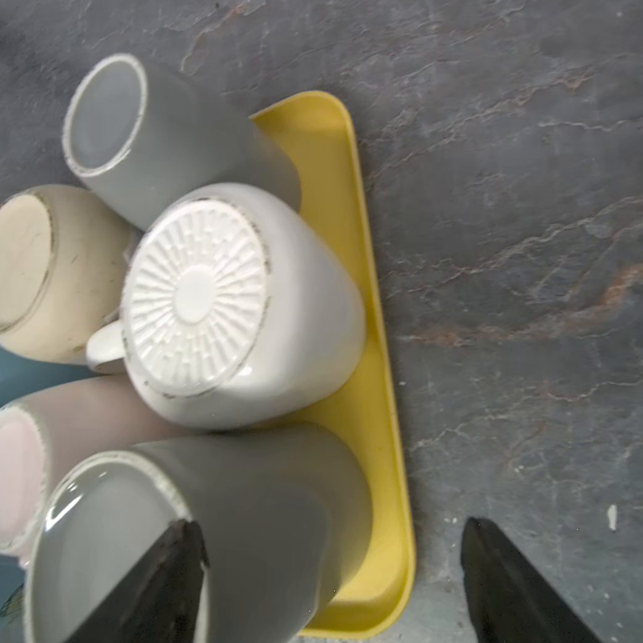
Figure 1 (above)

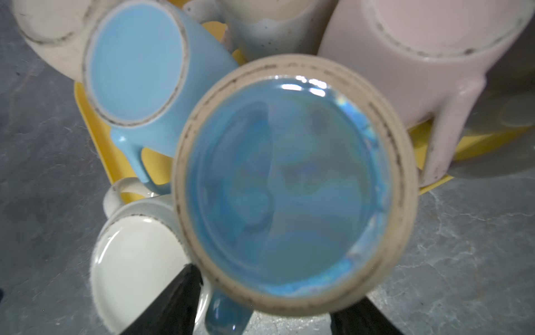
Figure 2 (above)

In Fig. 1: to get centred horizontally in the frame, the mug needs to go right.
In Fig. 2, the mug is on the right.
